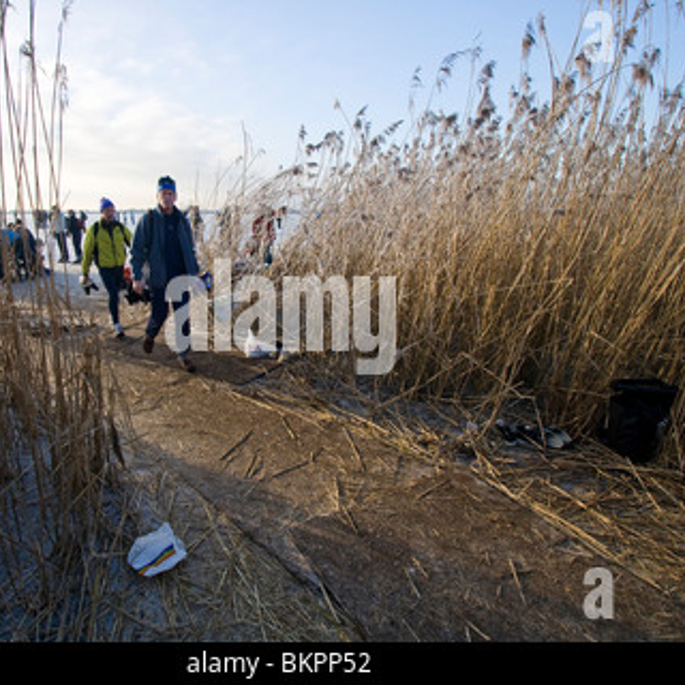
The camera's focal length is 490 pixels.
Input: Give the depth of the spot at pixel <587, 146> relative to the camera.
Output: 3.28 m.
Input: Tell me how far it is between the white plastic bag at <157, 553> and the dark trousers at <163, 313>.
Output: 2.84 m.
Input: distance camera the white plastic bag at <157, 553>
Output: 2.24 m.
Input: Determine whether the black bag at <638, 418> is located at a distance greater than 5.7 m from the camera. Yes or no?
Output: No.
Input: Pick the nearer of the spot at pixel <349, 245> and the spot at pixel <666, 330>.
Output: The spot at pixel <666, 330>.
